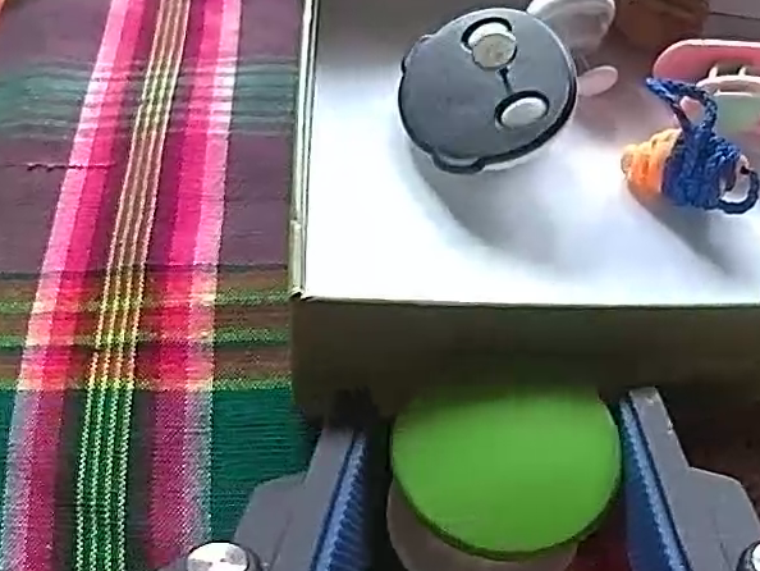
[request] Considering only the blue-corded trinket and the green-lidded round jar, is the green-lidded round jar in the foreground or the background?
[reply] The foreground.
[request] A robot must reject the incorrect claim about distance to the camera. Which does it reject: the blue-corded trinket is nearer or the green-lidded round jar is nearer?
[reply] The blue-corded trinket is nearer.
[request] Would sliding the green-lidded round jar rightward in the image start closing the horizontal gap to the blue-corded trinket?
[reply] Yes.
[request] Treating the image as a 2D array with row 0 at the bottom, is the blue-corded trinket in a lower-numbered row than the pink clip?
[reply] Yes.
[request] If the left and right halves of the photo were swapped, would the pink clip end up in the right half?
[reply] No.
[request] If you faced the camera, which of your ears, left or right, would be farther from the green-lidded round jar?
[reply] Right.
